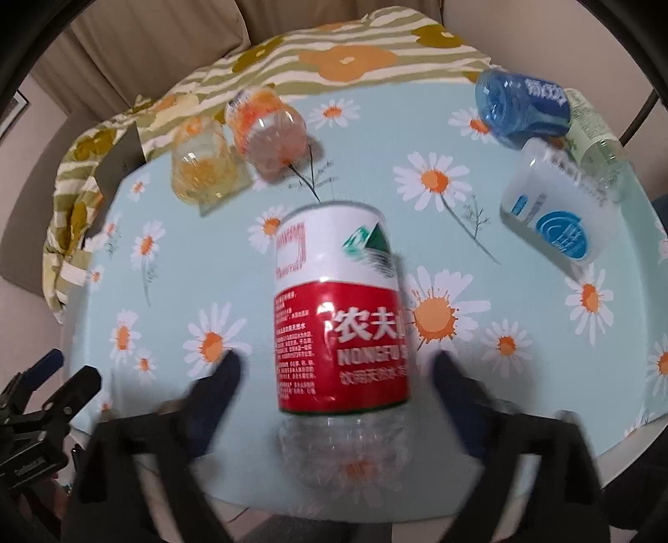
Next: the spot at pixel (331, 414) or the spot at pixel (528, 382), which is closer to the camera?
Should be the spot at pixel (331, 414).
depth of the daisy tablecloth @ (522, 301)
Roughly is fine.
Approximately 13 centimeters.
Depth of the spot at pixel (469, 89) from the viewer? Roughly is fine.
The depth is 20 centimeters.
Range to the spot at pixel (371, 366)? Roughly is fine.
It's roughly 9 centimeters from the lens.
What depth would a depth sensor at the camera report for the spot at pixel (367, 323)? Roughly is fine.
10 centimeters, roughly.
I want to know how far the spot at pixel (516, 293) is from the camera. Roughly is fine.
The spot at pixel (516, 293) sits about 14 centimeters away.
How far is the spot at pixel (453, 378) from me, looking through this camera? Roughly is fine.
It's about 9 centimeters away.
